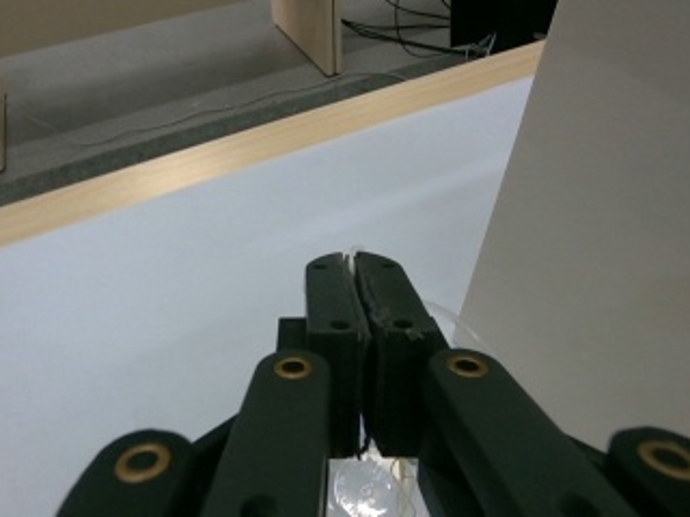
* **nearer item, point column 257, row 330 vs point column 632, row 166:** point column 632, row 166
* **camera distance point column 1, row 434 minus point column 594, row 126 (cm):** 9.0
* **range to point column 33, row 44 (cm):** 123.6
